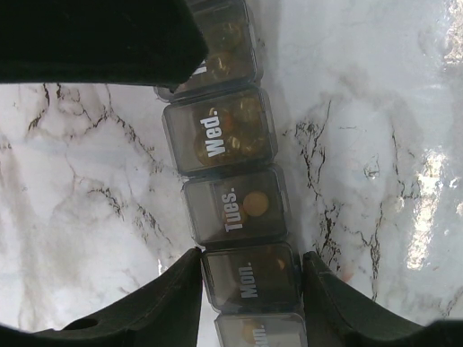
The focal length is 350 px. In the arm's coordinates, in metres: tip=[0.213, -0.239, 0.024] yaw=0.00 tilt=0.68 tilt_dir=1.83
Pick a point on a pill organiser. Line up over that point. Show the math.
Pill organiser: at (258, 342)
Where the gripper would land: (254, 260)
Offset right in the picture ≈ 0.004 m
Offset up in the picture ≈ -0.032 m
Picture right, in the arm's axes = (cos(yaw), sin(yaw)) = (cos(0.00), sin(0.00)) = (1.000, 0.000)
Picture up, in the arm's axes = (-sin(yaw), cos(yaw)) = (0.000, 1.000)
Move = offset right * picture right + offset up * picture up = 0.004 * (1.000, 0.000) + (-0.032) * (0.000, 1.000) = (0.004, -0.032) m
Goal = tip + move = (0.213, -0.239) + (0.004, -0.032) = (0.217, -0.271) m
Distance to move = sqrt(0.004^2 + (-0.032)^2) = 0.032 m
Lined up before the move (within 0.02 m)? 0.032 >= 0.02, so no
